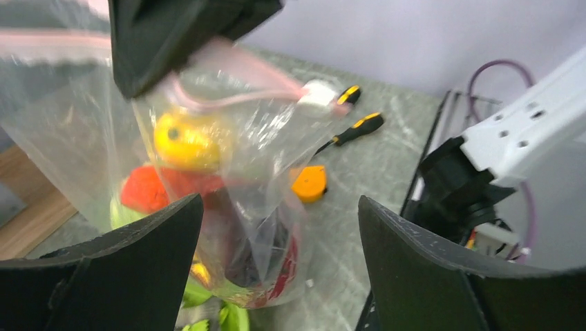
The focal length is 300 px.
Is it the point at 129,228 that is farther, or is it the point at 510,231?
the point at 510,231

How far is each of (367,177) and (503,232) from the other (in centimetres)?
19.9

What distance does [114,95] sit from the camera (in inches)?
6.40

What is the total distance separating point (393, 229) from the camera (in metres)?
0.099

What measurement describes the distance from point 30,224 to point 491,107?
79.9cm

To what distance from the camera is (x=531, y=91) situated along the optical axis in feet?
0.872

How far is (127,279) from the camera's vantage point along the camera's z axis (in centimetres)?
8.1

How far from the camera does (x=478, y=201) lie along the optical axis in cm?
30.6

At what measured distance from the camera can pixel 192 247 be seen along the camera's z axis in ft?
0.435

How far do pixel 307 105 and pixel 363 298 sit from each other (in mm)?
323

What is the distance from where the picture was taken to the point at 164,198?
18.6 cm

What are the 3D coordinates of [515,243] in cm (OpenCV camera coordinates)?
(30.2, 10.3, 39.9)

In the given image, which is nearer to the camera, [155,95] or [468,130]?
[155,95]

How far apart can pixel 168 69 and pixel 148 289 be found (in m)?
0.090

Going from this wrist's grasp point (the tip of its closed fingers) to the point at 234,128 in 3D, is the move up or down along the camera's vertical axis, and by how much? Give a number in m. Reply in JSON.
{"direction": "up", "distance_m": 0.036}

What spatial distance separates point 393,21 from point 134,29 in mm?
513

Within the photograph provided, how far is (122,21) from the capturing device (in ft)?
0.412

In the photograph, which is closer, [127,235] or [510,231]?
[127,235]

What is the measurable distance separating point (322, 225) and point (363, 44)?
1.229ft

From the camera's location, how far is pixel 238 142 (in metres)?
0.143

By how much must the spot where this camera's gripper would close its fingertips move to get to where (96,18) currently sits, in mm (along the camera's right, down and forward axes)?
(-95, -95, 4)

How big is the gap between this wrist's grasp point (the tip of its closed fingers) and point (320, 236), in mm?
291

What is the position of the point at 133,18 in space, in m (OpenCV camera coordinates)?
(-0.066, -0.062, 0.123)

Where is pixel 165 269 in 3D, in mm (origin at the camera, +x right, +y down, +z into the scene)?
(-45, 36, 105)

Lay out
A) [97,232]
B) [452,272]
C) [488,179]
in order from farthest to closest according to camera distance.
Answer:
[97,232] > [488,179] > [452,272]

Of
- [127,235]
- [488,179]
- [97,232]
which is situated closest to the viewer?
[127,235]

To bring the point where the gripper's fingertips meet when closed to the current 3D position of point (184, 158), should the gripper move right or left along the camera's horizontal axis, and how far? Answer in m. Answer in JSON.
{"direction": "left", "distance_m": 0.049}
